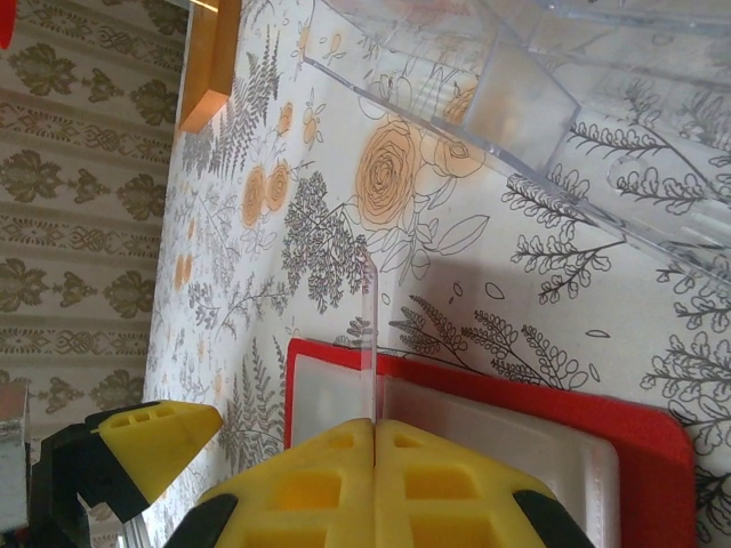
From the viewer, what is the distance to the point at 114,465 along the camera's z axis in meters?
0.24

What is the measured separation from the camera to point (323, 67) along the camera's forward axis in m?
0.22

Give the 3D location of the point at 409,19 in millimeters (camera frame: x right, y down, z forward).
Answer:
(15, -92, 161)

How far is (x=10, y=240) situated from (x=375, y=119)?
0.59 m

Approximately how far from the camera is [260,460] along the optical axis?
23.1cm

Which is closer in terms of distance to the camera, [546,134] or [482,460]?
[482,460]

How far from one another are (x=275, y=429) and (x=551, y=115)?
186 millimetres

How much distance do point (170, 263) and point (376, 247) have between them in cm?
41.0

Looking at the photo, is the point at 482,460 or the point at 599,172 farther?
the point at 599,172

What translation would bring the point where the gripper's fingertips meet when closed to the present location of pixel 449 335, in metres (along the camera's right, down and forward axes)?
(0.022, -0.018, 0.035)

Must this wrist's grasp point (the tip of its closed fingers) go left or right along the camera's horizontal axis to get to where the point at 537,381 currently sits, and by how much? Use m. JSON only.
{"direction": "right", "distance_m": 0.038}

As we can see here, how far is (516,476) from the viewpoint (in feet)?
0.22

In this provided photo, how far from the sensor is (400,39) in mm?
165

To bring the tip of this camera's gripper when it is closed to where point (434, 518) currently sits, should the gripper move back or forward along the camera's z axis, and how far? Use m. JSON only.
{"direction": "back", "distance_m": 0.035}

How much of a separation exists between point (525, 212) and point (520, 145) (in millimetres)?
18

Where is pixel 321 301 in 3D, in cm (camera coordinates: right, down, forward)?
(-2.1, 1.2, 19.5)

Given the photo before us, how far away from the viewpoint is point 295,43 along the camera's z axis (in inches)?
10.02

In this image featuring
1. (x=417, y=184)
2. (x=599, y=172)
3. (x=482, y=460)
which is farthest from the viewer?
(x=417, y=184)

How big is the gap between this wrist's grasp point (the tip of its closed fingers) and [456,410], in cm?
2.9

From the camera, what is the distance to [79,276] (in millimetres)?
598

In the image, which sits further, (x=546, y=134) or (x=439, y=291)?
(x=439, y=291)

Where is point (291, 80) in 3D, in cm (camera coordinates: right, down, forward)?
(-4.4, -11.0, 25.3)

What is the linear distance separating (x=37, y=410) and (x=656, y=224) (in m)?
0.71

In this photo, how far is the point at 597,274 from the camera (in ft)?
0.31

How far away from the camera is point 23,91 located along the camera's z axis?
22.27 inches

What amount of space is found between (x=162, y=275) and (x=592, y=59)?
0.54m

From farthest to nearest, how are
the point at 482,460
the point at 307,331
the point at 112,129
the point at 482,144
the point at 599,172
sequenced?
the point at 112,129, the point at 307,331, the point at 482,144, the point at 599,172, the point at 482,460
